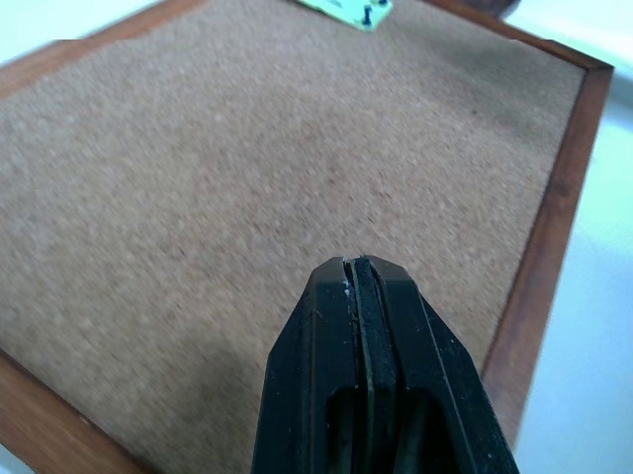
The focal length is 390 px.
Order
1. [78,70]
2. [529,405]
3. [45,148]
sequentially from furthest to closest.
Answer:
[78,70] > [45,148] > [529,405]

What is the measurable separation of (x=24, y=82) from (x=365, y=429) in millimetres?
244

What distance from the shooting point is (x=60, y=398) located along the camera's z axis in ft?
0.395

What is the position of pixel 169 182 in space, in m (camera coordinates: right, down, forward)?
(-0.068, -0.026, 0.179)

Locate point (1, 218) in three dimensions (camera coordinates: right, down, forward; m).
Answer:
(-0.126, -0.008, 0.154)

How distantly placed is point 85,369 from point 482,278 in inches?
6.27

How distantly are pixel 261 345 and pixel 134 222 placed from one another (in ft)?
0.252

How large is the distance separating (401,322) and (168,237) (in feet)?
0.405

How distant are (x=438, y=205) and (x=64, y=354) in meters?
0.170

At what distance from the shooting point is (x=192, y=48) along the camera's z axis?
0.785 feet

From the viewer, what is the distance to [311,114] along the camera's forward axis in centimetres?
22.0

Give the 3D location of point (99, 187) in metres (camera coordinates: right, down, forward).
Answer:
(-0.096, -0.023, 0.171)

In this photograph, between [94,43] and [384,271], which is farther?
[94,43]

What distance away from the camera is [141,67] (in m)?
0.223

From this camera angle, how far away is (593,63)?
30.4cm

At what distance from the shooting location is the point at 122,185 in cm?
17.4

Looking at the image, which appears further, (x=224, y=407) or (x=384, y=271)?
(x=224, y=407)

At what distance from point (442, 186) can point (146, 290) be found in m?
0.150

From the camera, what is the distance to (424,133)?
0.226 meters

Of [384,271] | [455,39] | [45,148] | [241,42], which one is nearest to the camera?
[384,271]

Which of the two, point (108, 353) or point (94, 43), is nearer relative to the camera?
point (108, 353)

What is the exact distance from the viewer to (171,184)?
0.179m

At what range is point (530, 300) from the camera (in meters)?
0.171
